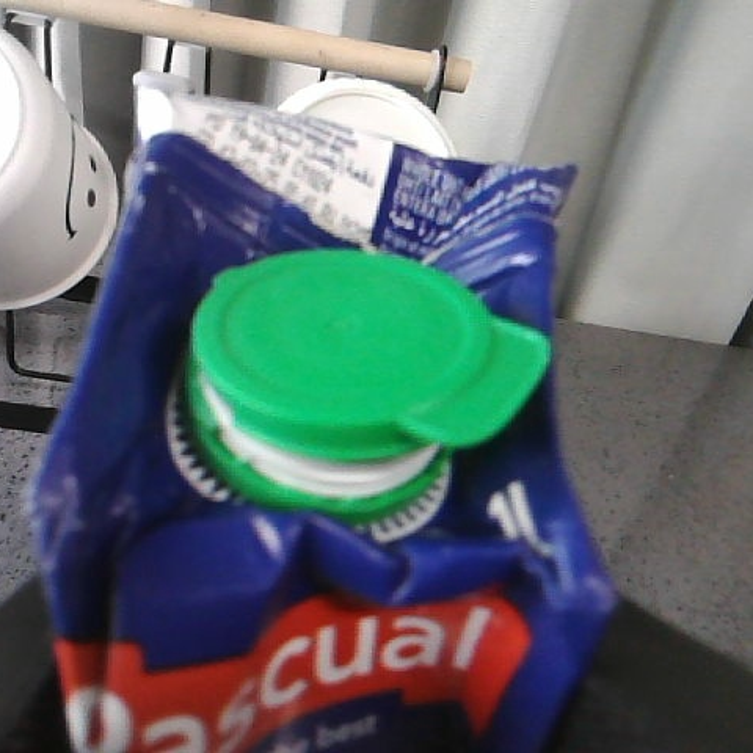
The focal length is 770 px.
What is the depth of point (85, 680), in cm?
6.3
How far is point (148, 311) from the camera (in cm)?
7.2
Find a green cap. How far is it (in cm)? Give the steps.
Position in the image: (342, 353)
Edge pixels: (192, 355), (548, 355)
Size in pixels = 548 − 192 = 356 px
True size ≈ 3.2 cm
Depth = focal length × true size / size in pixels = 770 × 3.2 / 356 = 6.9 cm
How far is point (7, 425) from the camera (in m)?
0.353
